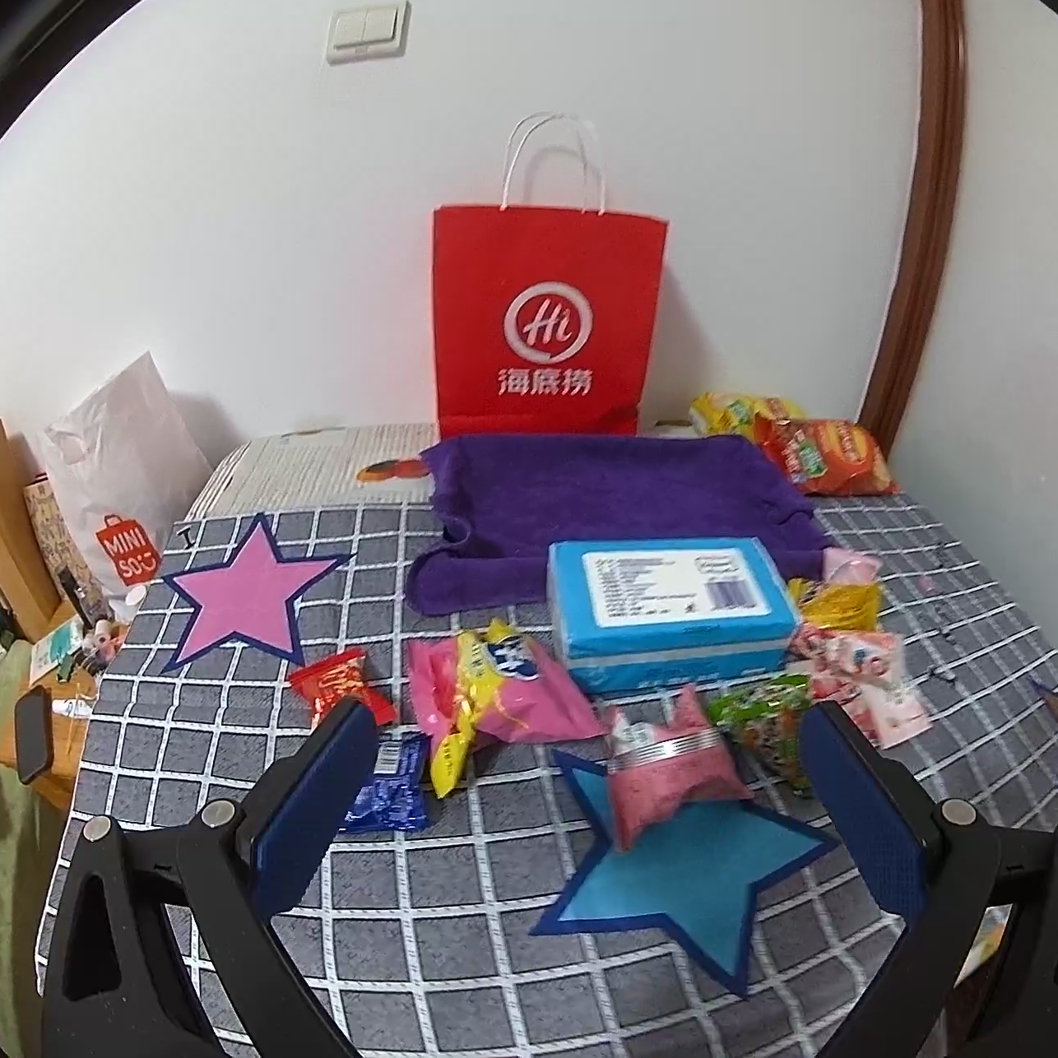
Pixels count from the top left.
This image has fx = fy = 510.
Operator: Given that the blue tissue box seen at column 646, row 614 won't move, must the blue packet go left or right to reach it?
[A] right
[B] left
Robot: A
Operator: In this wrist-camera image, is the red paper bag seen at column 545, row 298 closer to the camera than the blue tissue box seen at column 646, row 614 or farther from it?
[A] closer
[B] farther
Robot: B
Operator: With the red paper bag seen at column 545, row 298 as the destination, does the blue packet travel closer to the camera or farther from the camera?
[A] farther
[B] closer
Robot: A
Operator: Relative to the camera, is the blue tissue box seen at column 646, row 614 closer or farther than the purple cloth seen at column 508, row 495?
[A] closer
[B] farther
Robot: A
Operator: To drag the blue packet across to the blue tissue box seen at column 646, row 614, does it go up or down in the image?
[A] up
[B] down
Robot: A
Operator: Which vertical direction in the frame gets the red paper bag seen at column 545, row 298 over to the blue packet?
[A] up
[B] down
Robot: B
